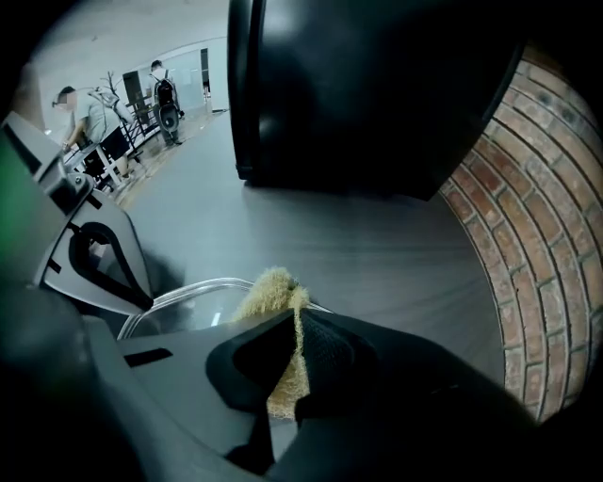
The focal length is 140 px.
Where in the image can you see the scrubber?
[271, 292]

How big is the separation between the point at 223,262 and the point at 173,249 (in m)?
0.073

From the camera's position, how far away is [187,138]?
301mm

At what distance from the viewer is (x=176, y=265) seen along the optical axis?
0.131m

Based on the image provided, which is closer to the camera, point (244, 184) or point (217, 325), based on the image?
point (217, 325)

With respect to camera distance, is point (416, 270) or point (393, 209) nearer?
point (416, 270)

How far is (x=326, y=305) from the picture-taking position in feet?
0.453

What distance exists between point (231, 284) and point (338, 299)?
0.114 metres

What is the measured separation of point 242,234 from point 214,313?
95mm

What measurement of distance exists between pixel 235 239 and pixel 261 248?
35 mm

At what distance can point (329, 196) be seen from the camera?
0.763ft

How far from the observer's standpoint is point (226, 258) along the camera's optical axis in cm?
14.9

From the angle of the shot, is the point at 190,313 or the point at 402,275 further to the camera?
the point at 402,275

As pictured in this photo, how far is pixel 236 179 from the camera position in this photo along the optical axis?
8.79 inches

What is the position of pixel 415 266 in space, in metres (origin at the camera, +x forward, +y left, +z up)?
(0.182, -0.173, -0.046)

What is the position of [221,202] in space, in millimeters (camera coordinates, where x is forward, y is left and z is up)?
(191, 119, 50)

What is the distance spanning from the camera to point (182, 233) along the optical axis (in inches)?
6.05

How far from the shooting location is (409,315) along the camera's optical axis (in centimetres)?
14.0
